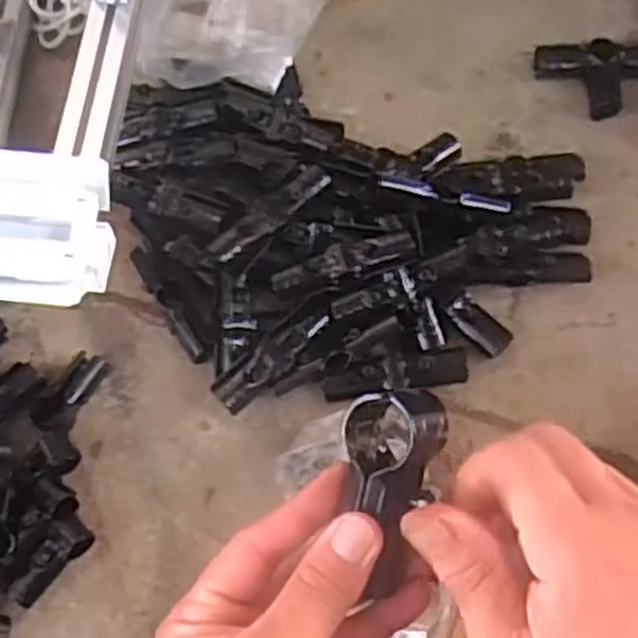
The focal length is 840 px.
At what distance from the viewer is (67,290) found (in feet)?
2.043

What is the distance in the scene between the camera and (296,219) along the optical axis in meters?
0.788

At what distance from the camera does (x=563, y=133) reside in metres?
0.935

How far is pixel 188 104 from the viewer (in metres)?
0.890

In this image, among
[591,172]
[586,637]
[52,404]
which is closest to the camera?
[586,637]

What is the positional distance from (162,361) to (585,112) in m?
0.533

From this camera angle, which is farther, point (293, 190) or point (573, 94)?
point (573, 94)

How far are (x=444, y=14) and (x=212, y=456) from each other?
58.6 cm

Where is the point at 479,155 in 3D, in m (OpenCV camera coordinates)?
(0.169, -0.173, 0.907)

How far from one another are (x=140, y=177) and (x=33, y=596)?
1.355 feet

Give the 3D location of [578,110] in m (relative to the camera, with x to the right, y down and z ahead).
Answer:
(0.282, -0.227, 0.946)

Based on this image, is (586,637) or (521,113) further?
(521,113)

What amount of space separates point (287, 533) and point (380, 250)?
18.25 inches

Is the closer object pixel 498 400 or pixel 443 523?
pixel 443 523

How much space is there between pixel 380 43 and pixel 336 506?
0.753 meters

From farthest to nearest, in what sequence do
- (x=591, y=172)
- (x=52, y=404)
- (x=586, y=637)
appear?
(x=591, y=172) > (x=52, y=404) > (x=586, y=637)

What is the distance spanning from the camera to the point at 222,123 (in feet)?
2.876

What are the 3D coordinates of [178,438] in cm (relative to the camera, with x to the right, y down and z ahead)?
(-13.1, 11.1, 77.0)

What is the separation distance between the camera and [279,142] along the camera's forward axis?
87.0cm

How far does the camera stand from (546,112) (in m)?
0.949

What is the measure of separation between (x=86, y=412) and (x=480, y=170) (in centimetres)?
45.4

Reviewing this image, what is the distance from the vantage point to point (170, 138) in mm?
869

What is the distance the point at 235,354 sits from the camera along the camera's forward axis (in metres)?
0.769
